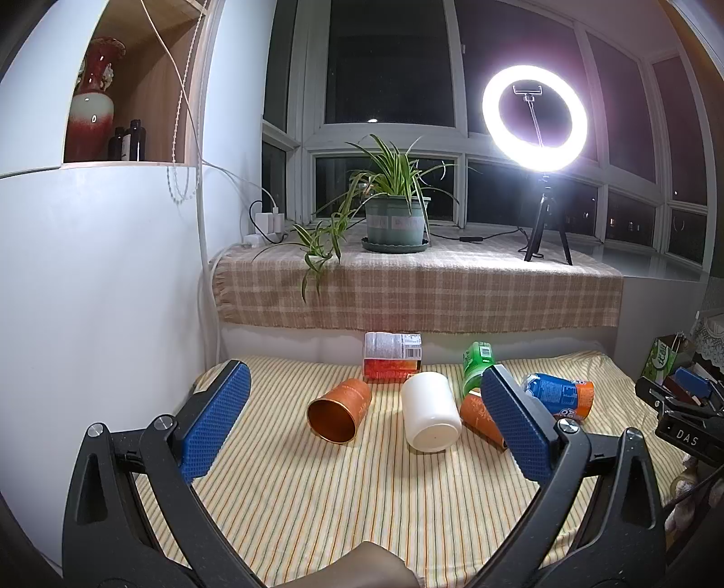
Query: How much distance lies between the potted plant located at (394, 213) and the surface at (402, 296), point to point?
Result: 6.6in
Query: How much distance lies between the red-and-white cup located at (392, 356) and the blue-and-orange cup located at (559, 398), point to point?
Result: 10.7in
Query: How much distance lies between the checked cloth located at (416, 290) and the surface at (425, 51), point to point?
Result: 46.7in
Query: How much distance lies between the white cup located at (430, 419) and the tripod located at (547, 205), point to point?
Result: 19.9in
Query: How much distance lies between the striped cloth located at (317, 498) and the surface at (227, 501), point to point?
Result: 4.1in
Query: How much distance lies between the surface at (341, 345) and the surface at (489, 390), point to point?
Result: 17.6in
